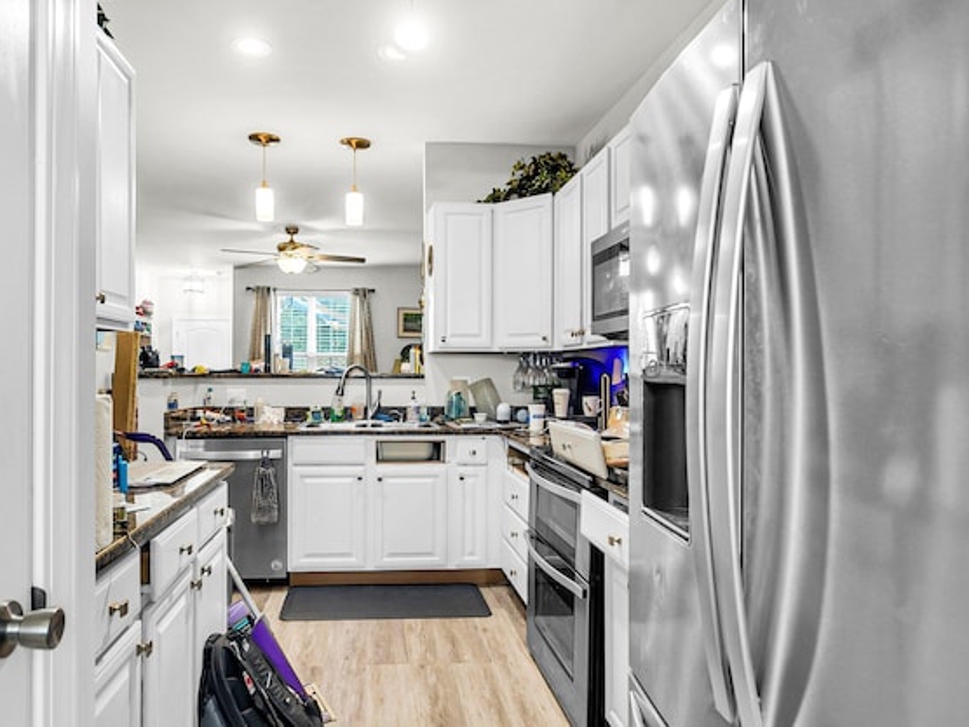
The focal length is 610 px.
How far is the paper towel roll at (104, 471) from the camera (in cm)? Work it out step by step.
Opposite edges: (104, 393), (104, 548)
Actual size ≈ 31.2 cm
Size in pixels = 548 - 393 = 155 px
Depth = focal length · actual size / size in pixels = 610 · 31.2 / 155 = 122.8 cm
